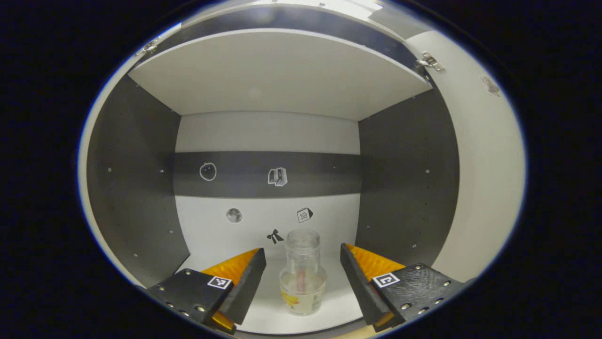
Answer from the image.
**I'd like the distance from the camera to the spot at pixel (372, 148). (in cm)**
24.0 centimetres

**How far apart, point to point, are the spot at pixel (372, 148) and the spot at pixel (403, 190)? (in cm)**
10.2 centimetres

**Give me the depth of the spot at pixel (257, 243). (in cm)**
22.4 centimetres

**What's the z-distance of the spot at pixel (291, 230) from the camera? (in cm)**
23.7 centimetres

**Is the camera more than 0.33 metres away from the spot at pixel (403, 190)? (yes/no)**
no

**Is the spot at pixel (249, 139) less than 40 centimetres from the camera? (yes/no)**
yes

